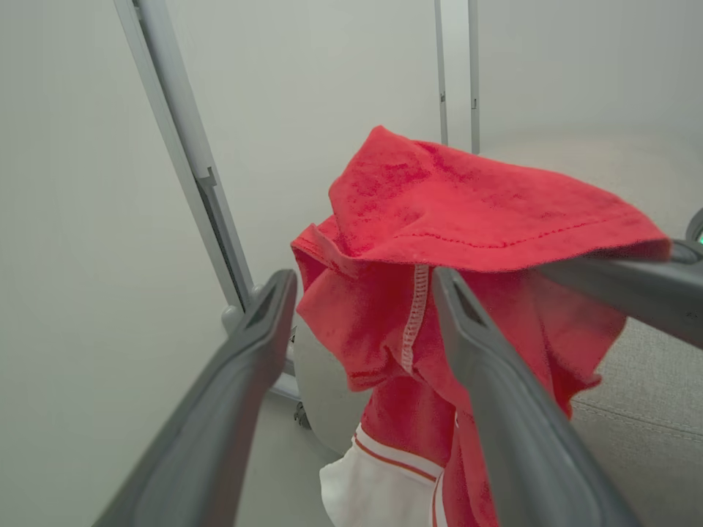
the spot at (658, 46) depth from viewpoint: 90 centimeters
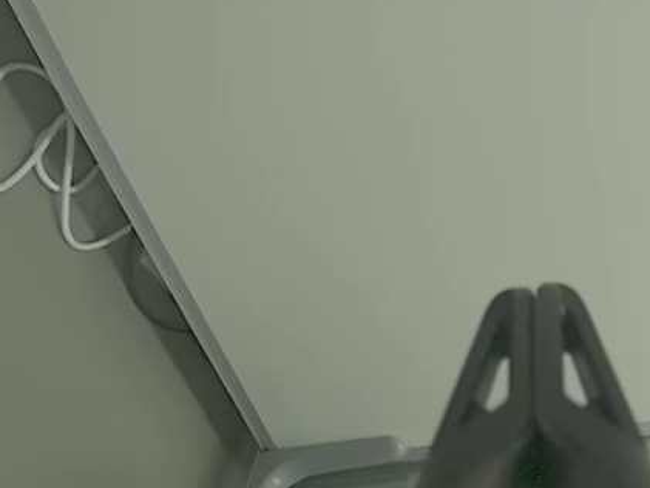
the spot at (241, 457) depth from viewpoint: 110 centimeters
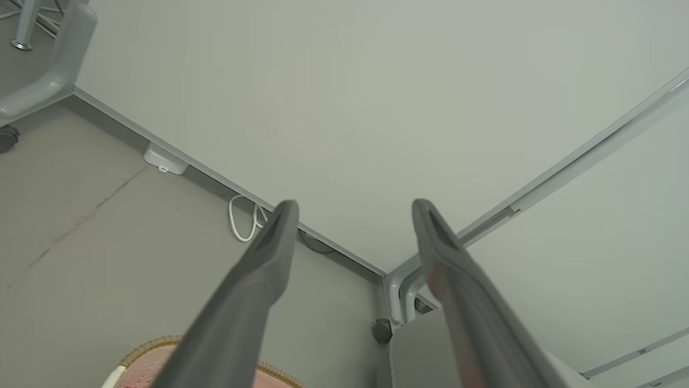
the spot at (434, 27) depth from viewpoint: 56 centimeters
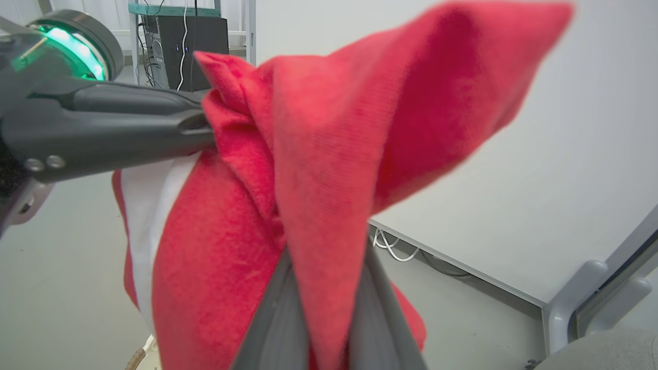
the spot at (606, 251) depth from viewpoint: 50 centimeters
